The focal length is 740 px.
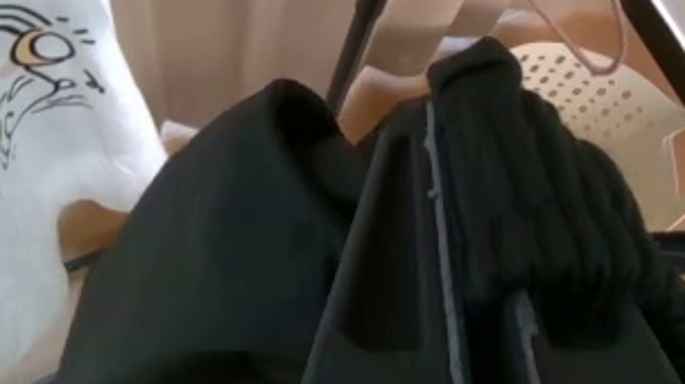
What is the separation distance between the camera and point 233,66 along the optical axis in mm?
1094

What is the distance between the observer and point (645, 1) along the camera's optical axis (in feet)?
5.220

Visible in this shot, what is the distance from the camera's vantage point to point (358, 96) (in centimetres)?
147.8

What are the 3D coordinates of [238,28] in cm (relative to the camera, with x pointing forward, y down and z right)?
(99.3, -21.9, -13.5)

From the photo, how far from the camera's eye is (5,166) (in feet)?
2.164

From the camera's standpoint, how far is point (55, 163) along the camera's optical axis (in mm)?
792

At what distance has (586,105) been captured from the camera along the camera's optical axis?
4.345 ft

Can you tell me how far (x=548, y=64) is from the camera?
1.283 m

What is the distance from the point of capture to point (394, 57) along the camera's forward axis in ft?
4.650

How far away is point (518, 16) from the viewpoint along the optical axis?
5.121ft
